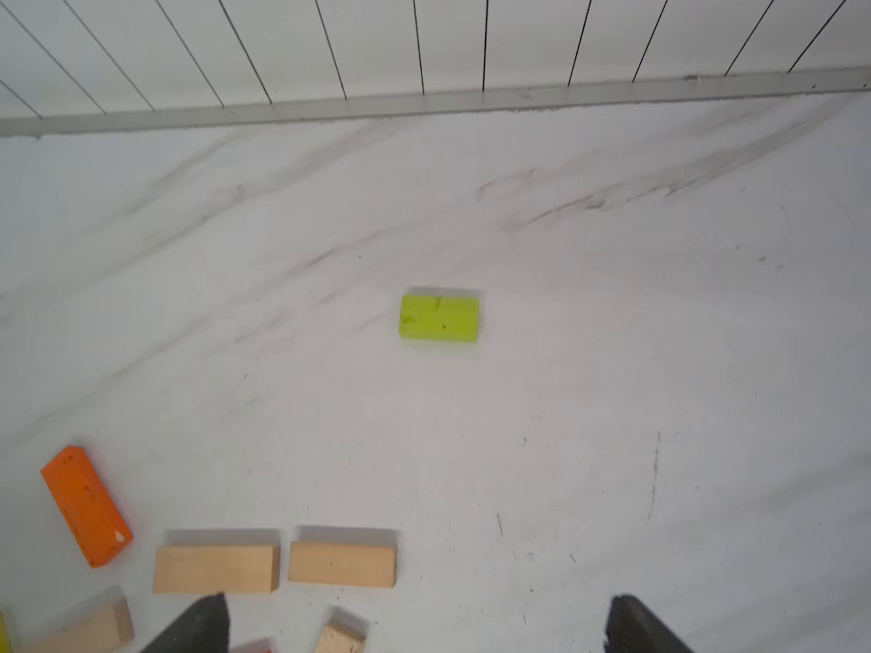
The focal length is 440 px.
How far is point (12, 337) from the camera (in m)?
0.406
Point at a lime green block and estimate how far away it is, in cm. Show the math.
Pixel: (431, 317)
Edge pixels: (400, 316), (478, 320)
Apparent span = √((478 − 400)² + (320 − 316)²) = 78 px
True span ≈ 6.2 cm
Depth = focal length × true span ÷ apparent span = 440 × 6.2 ÷ 78 = 35.0 cm
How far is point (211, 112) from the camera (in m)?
0.418
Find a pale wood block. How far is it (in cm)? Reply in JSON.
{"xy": [193, 569], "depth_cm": 32.5}
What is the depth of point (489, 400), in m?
0.338
